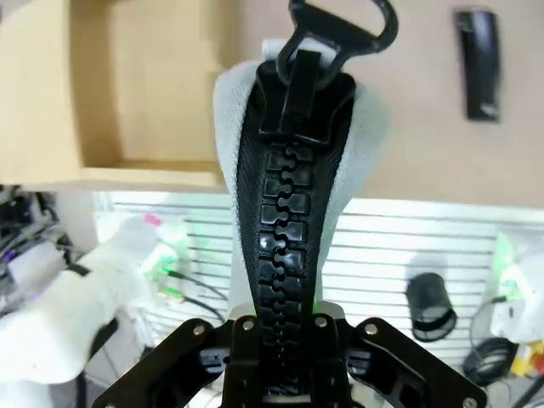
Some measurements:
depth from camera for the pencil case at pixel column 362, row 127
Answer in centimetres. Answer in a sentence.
Looking through the camera, the pencil case at pixel column 362, row 127 is about 9.4 centimeters away.

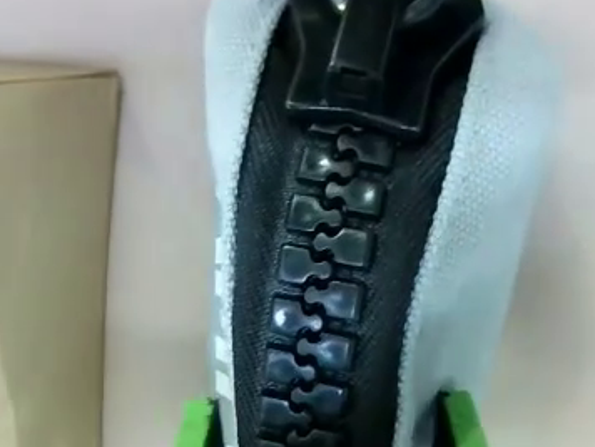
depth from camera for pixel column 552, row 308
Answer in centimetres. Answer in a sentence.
Looking through the camera, pixel column 552, row 308 is about 18.2 centimeters away.

